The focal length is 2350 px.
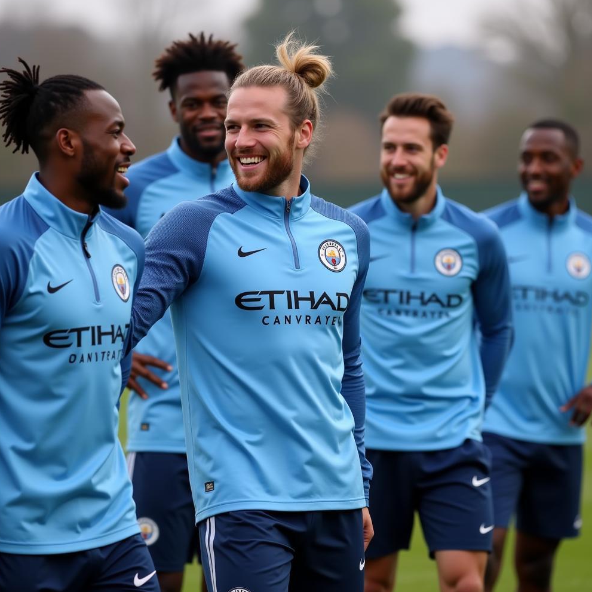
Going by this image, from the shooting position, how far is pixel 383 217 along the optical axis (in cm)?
1120

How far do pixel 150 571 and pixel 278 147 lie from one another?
4.58ft

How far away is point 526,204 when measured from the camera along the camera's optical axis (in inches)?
524

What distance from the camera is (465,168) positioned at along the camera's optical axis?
73.9m

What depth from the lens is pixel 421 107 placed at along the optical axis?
1133 centimetres

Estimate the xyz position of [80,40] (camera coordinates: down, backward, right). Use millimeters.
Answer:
(-7610, -69825, -6418)

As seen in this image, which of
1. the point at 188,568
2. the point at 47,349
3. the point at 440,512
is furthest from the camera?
the point at 188,568

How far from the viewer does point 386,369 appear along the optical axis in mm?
10648

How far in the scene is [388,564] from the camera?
10912 mm

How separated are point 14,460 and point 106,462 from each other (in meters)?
0.44

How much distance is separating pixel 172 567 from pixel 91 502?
383 centimetres

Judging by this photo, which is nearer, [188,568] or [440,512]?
[440,512]

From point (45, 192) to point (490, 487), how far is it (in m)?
4.80

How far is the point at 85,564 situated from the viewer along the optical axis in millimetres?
6734

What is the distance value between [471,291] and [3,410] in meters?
4.81

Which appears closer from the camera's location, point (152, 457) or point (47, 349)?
point (47, 349)

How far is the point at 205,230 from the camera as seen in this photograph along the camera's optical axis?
23.9ft

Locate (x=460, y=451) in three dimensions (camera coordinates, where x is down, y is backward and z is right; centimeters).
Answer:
(70, -1060, 74)

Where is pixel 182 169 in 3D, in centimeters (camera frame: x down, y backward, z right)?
(-60, -1110, -54)

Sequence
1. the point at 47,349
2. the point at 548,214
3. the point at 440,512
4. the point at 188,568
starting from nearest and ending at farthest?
1. the point at 47,349
2. the point at 440,512
3. the point at 548,214
4. the point at 188,568

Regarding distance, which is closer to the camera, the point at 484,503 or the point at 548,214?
the point at 484,503

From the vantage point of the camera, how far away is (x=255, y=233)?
743 centimetres

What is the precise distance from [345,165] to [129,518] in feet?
215
